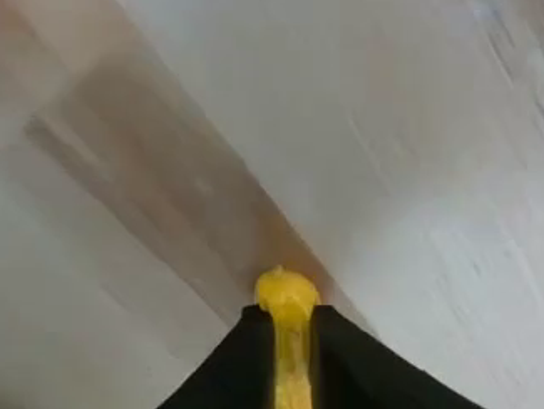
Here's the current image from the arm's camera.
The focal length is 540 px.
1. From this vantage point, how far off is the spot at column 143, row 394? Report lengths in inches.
5.2 in
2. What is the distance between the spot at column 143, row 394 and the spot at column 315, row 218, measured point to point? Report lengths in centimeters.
6.6 cm
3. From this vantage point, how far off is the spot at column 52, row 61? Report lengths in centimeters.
9.2 cm
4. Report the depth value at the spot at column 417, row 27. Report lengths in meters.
0.087 m
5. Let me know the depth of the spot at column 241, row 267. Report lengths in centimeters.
11.1 cm
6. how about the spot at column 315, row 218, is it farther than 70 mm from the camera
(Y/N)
Y
